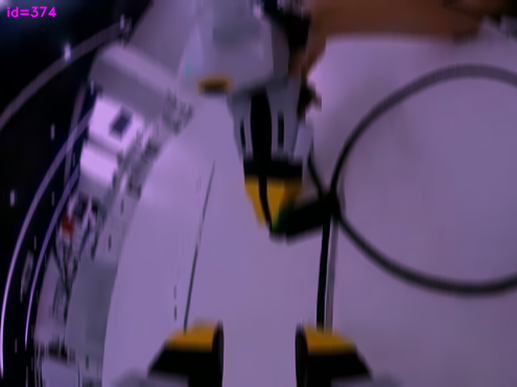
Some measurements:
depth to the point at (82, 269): 62 cm.
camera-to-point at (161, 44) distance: 356 cm.
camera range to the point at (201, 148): 49 cm.
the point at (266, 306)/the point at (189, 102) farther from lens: The point at (189, 102).
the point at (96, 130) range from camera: 446 cm.
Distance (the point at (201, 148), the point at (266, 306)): 40 cm.
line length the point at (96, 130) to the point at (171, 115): 343 cm.
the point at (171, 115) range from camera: 286 cm.
